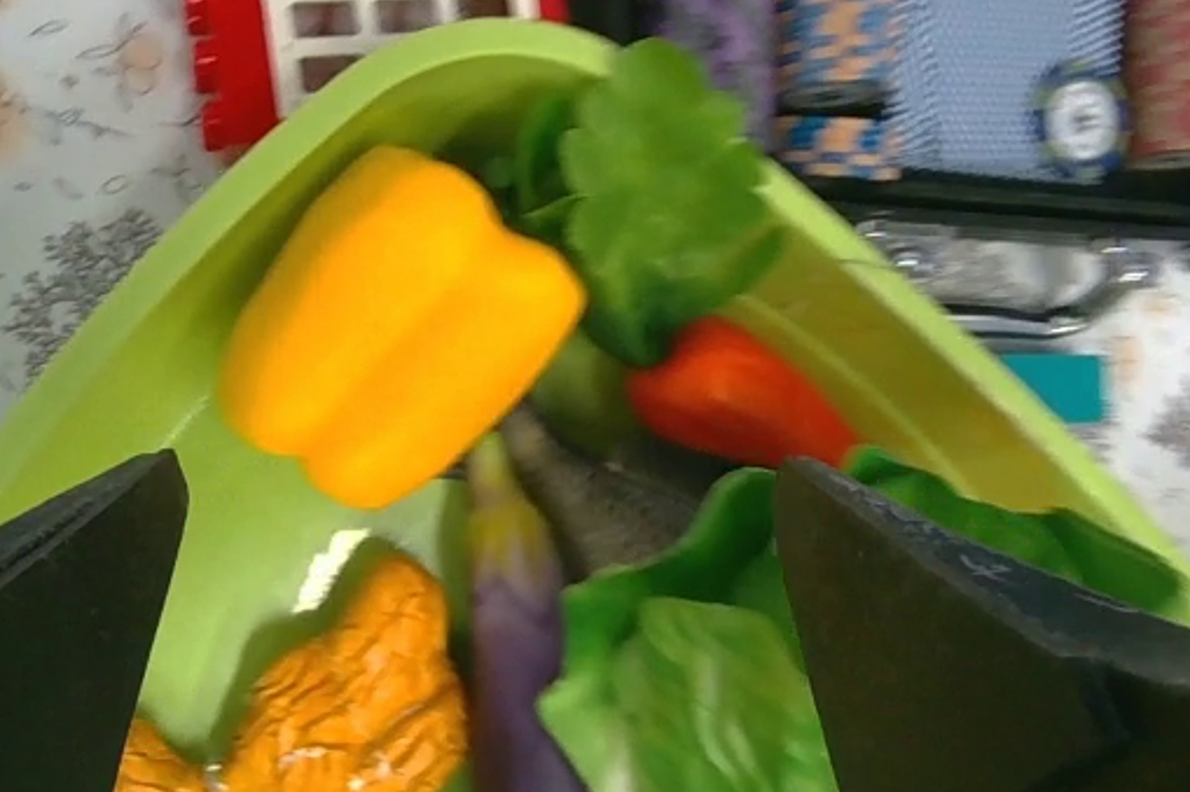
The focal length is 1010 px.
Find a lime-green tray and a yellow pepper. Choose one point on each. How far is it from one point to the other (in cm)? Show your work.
Lime-green tray: at (438, 94), depth ~ 22.8 cm
Yellow pepper: at (405, 323), depth ~ 22.4 cm
Gap across the image ~ 5.3 cm
Depth gap = 22.8 - 22.4 = 0.4 cm
Distance = sqrt(gap across the image**2 + depth gap**2) = sqrt(5.3**2 + 0.4**2) = 5.3 cm
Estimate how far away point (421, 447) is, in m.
0.233
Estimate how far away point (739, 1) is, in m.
0.280
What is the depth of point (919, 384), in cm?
27.6
